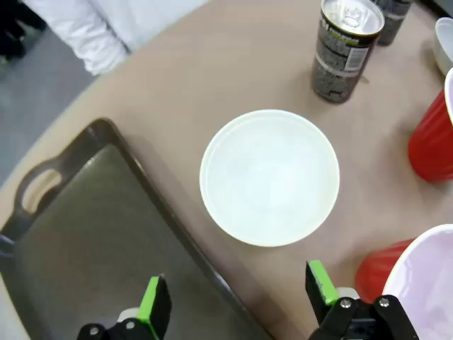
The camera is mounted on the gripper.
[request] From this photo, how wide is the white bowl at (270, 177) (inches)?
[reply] About 4 in.
